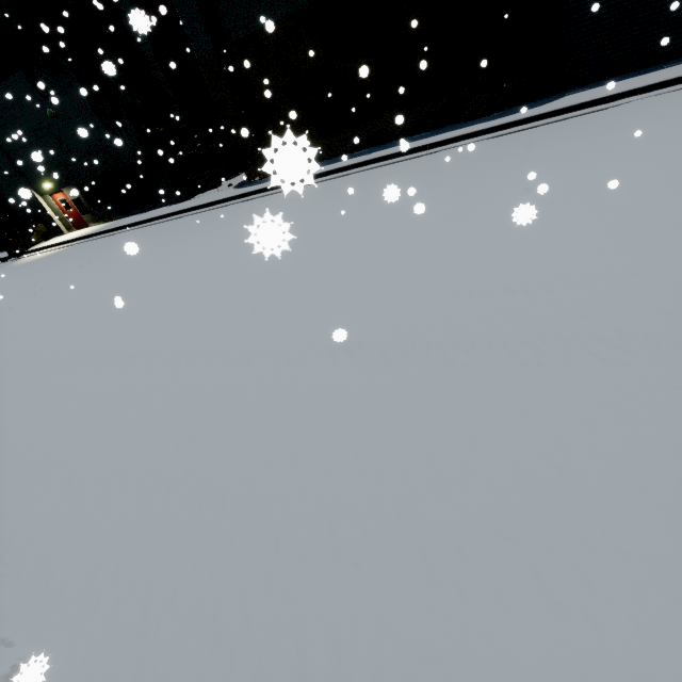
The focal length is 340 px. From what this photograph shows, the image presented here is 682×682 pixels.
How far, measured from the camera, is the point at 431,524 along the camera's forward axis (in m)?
2.32

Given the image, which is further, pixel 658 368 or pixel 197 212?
pixel 197 212

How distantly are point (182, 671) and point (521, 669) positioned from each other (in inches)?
75.8

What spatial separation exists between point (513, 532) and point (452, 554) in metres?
0.41

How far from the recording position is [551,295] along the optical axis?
3.87 metres

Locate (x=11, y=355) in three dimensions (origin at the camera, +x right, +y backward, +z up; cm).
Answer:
(-731, -756, -32)

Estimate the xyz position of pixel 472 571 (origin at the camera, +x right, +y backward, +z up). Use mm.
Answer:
(790, -2047, -1385)

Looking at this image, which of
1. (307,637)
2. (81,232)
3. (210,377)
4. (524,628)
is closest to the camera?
(524,628)

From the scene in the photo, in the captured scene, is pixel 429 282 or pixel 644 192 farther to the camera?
pixel 644 192

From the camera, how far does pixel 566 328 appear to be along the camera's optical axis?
339 centimetres

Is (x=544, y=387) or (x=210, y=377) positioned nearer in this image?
(x=544, y=387)

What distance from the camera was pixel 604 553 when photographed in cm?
194

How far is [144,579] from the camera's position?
102 inches

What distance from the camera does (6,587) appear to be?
113 inches

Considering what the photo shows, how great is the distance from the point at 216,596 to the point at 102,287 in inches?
408

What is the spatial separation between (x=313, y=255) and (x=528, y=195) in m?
4.20

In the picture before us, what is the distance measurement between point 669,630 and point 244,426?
3.30 m

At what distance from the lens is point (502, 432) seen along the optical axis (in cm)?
271

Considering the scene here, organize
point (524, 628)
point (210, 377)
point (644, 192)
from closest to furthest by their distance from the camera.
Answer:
point (524, 628)
point (210, 377)
point (644, 192)

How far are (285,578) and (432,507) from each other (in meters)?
1.12

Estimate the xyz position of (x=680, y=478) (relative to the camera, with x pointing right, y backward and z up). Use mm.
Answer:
(2113, -2123, -859)

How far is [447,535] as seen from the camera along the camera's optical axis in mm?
2246

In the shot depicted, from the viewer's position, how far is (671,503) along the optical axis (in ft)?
6.68
